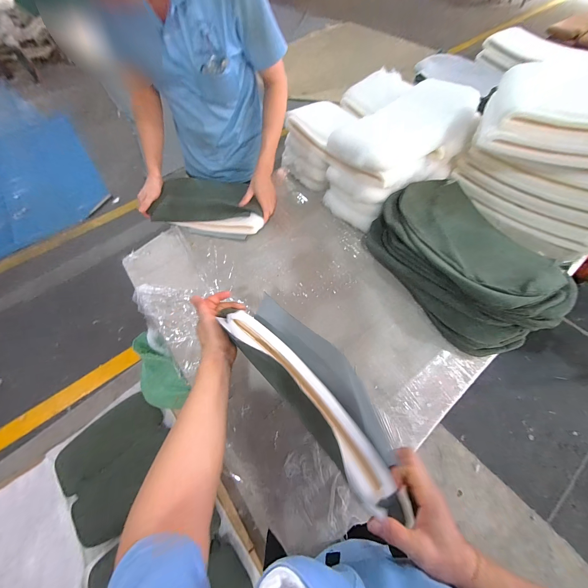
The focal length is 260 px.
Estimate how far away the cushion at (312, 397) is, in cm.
43.2
